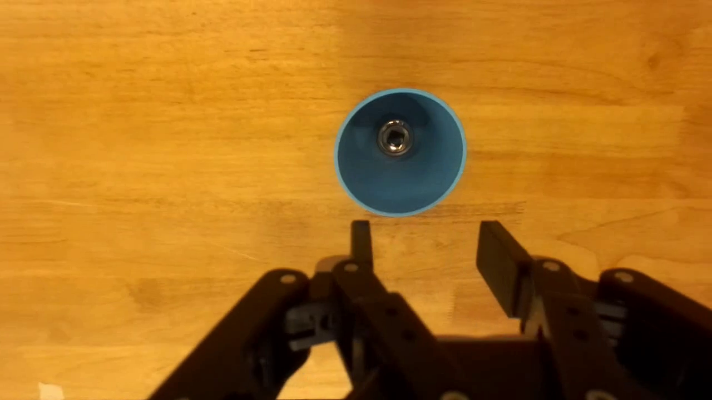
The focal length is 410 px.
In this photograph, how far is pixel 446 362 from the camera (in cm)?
7.6

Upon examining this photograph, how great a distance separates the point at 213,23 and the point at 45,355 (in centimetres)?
37.0

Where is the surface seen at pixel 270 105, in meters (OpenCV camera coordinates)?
(-0.066, -0.074, 0.313)

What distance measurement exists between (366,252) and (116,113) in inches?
10.70

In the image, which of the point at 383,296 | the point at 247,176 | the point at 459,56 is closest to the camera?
the point at 383,296

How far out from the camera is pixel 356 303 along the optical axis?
0.101 meters

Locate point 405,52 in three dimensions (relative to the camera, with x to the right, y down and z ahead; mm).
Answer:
(35, -109, 298)

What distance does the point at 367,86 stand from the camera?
30.8 cm

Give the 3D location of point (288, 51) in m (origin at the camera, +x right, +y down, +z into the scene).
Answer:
(-0.050, -0.110, 0.298)

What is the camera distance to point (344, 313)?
0.112 m

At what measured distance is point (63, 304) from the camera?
0.385 meters

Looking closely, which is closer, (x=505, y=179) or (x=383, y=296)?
(x=383, y=296)

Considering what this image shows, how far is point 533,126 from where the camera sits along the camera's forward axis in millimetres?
320

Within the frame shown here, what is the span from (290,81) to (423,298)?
0.739ft

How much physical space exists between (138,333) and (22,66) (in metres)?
0.249

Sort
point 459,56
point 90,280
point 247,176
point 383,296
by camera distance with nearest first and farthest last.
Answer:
point 383,296 → point 459,56 → point 247,176 → point 90,280

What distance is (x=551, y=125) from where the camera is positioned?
319mm

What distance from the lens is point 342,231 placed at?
1.165 feet

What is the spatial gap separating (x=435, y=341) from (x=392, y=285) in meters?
0.294

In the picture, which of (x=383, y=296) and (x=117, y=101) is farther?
(x=117, y=101)

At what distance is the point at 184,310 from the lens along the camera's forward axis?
0.387m

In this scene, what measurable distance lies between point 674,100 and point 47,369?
2.029ft

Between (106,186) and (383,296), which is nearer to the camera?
(383,296)
